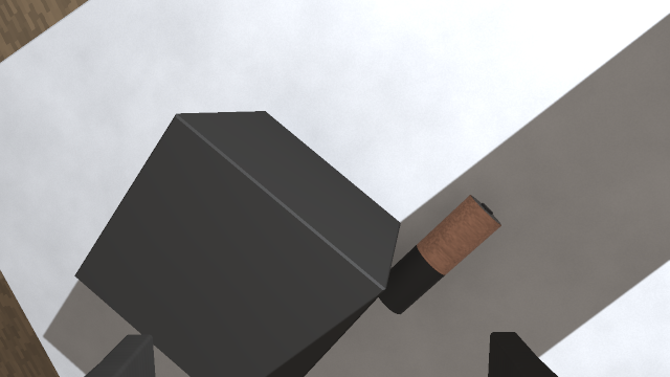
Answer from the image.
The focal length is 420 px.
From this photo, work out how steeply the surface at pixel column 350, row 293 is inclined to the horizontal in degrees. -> 0
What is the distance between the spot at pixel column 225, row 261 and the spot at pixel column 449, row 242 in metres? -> 0.108
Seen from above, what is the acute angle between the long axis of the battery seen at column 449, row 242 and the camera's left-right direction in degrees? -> 48
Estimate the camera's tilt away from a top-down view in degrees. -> 16
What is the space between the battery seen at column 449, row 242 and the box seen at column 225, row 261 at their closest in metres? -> 0.010
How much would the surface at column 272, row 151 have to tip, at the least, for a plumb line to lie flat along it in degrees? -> 0
